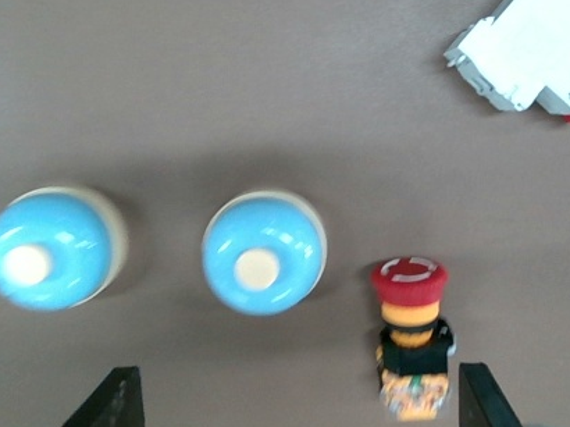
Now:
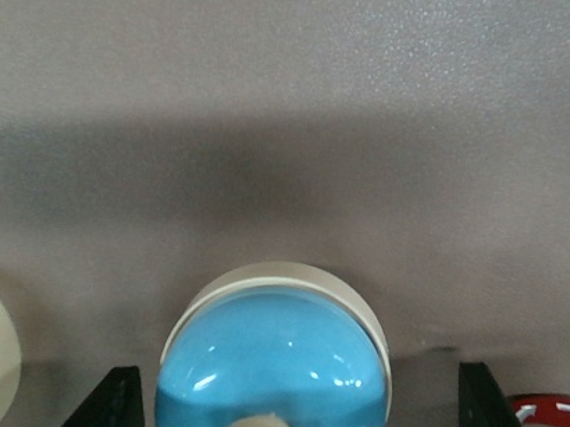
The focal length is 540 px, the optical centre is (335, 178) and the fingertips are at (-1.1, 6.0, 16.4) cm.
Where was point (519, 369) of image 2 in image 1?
[392, 241]
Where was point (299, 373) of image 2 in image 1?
[277, 235]
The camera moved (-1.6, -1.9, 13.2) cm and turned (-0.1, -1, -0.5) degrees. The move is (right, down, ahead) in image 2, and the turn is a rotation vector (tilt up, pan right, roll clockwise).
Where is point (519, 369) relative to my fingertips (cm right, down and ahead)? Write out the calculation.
Same point in image 1: (392, 241)
Lens distortion: small
Corrected for the turn = (392, 241) rotated by (0.1, 1, 0.5) degrees = (401, 241)
Shift in y = 241 - 369 = -128 px
Pixels from centre = 241 - 178 = 63 px
Depth = (focal length * move down - pixels from centre * move ahead) / shift = (540 * (-1.9) - 63 * 13.2) / (-128) = (-1026 - 831.6) / (-128) = -1857.6 / (-128) = 14.5 cm
Right of the camera = (x - centre x) * depth / focal length = (519 - 335) * 14.5 / 540 = 4.9 cm
Down from the camera = (y - centre y) * depth / focal length = (369 - 178) * 14.5 / 540 = 5.1 cm
Offset = (right, down, depth) - fingertips = (4.9, 5.1, 14.5) - (-1.1, 6.0, 16.4) = (6.0, -0.9, -1.9) cm
Would the fingertips close on that exact spot? no
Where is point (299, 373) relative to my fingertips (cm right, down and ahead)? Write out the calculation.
Same point in image 1: (277, 235)
Lens distortion: small
Corrected for the turn = (277, 235) rotated by (0.1, 1, 0.5) degrees = (286, 233)
Shift in y = 233 - 373 = -140 px
Pixels from centre = 233 - 178 = 55 px
Depth = (focal length * move down - pixels from centre * move ahead) / shift = (540 * (-1.9) - 55 * 13.2) / (-140) = (-1026 - 726) / (-140) = -1752 / (-140) = 12.5 cm
Right of the camera = (x - centre x) * depth / focal length = (299 - 335) * 12.5 / 540 = -0.8 cm
Down from the camera = (y - centre y) * depth / focal length = (373 - 178) * 12.5 / 540 = 4.5 cm
Offset = (right, down, depth) - fingertips = (-0.8, 4.5, 12.5) - (-1.1, 6.0, 16.4) = (0.3, -1.5, -3.9) cm
Would the fingertips close on that exact spot? no
